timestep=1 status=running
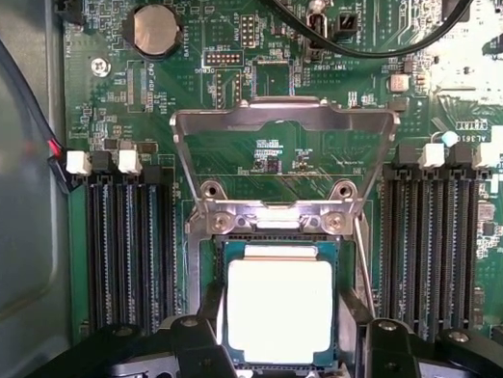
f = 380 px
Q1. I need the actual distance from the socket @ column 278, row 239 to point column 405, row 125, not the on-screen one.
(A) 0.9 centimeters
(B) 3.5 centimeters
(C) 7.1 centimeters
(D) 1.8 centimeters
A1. C

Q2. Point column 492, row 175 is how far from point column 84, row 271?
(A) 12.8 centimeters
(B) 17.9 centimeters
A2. B

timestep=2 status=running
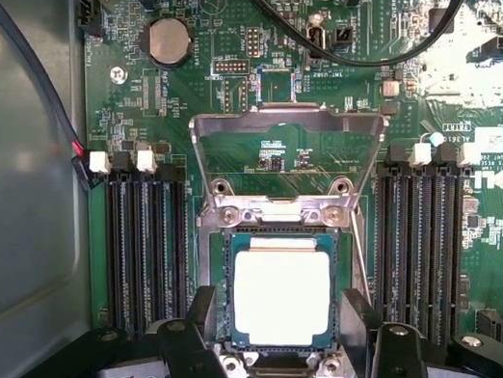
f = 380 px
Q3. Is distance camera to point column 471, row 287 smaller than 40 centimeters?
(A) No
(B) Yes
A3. B

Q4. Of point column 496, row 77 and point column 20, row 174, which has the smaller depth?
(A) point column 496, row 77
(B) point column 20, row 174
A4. B

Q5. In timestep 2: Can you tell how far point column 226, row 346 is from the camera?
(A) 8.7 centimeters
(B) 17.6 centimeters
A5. B

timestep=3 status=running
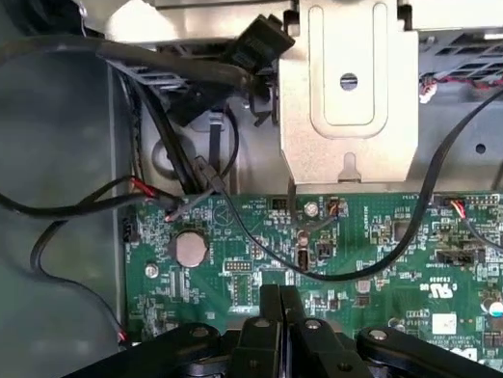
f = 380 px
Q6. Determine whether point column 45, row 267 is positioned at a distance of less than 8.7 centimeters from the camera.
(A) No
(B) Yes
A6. A

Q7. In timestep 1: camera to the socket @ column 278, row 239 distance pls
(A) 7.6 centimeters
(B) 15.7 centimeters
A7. B

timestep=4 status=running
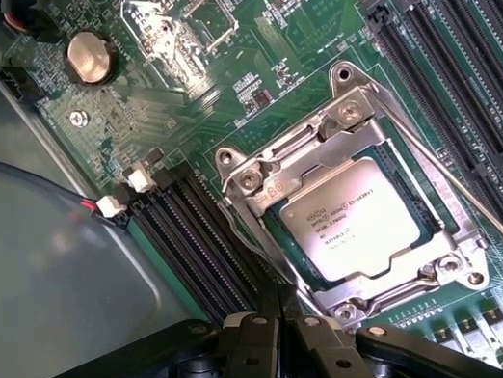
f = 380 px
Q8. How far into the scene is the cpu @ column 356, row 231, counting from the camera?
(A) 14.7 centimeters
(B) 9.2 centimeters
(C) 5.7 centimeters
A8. A

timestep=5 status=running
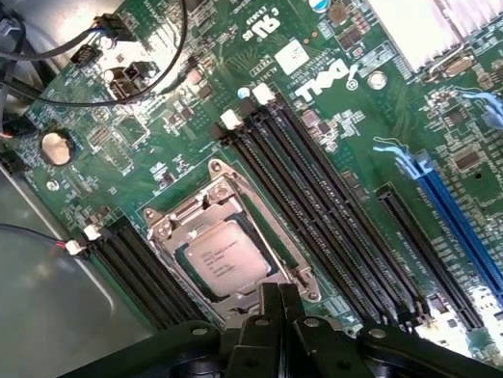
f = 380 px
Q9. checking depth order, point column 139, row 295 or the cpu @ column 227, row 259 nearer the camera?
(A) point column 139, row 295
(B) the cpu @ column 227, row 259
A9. B

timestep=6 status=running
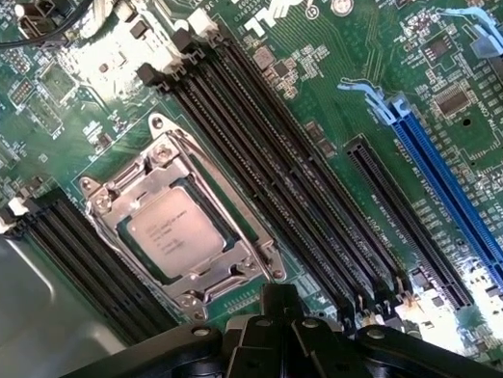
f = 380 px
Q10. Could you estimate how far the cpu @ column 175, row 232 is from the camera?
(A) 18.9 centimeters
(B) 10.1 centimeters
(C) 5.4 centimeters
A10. A

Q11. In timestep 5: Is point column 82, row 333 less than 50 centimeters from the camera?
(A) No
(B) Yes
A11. B

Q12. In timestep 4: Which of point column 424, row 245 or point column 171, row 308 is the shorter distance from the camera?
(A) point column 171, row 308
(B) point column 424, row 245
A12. B

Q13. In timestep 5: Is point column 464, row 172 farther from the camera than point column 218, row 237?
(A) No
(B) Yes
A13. A

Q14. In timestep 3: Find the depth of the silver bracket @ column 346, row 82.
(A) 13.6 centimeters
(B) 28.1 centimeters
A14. A

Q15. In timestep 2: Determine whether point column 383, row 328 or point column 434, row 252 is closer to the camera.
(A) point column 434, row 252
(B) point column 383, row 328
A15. B

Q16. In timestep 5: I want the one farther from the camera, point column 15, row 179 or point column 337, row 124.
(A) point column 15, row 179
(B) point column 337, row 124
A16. A

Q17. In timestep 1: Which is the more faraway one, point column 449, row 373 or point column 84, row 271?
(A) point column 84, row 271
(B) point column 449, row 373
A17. A

